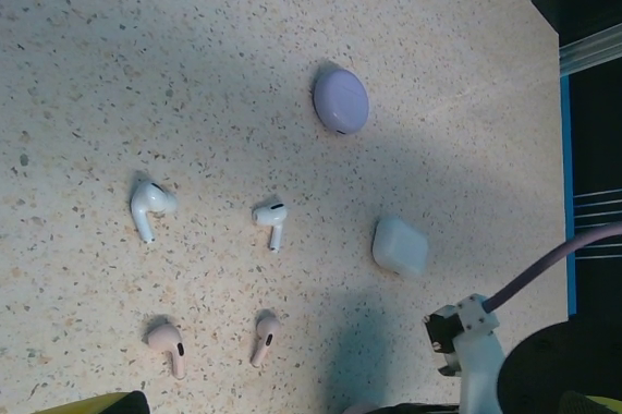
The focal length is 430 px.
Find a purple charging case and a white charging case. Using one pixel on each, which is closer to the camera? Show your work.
Purple charging case: at (341, 100), depth ~ 31.8 cm
White charging case: at (399, 246), depth ~ 35.4 cm
Compare the depths: 31.8 < 35.4
Answer: purple charging case
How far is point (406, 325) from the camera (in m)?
0.388
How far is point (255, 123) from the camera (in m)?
0.286
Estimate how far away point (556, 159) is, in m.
0.682
